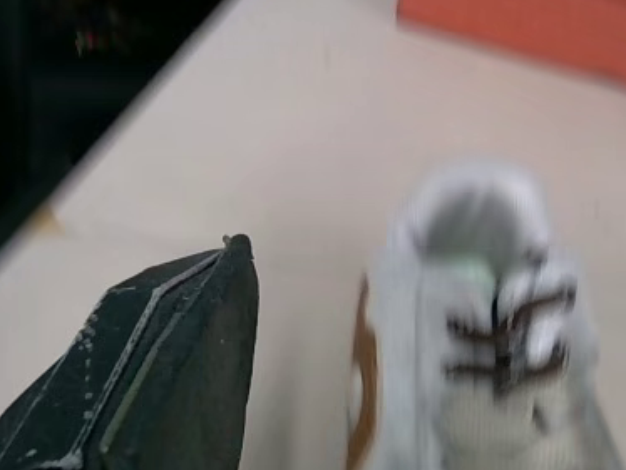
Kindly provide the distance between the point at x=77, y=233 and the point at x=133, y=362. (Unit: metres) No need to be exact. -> About 0.21 metres, straight-line.
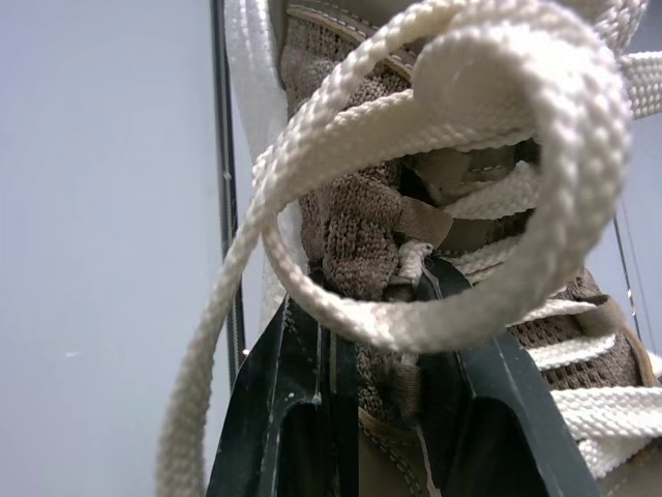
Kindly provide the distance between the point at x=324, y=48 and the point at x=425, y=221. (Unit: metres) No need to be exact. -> About 0.05 metres, straight-line.
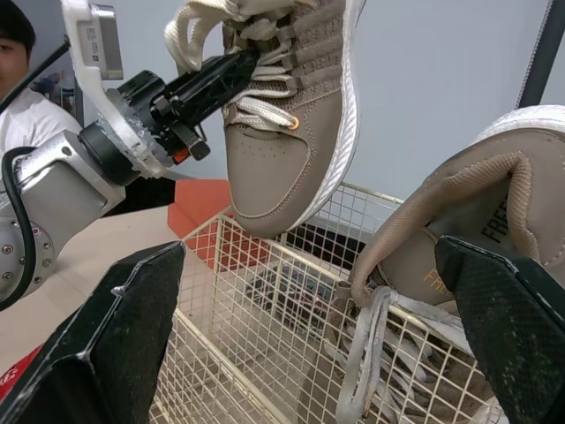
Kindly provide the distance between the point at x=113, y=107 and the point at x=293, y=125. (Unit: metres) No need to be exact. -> About 0.10 metres, straight-line.
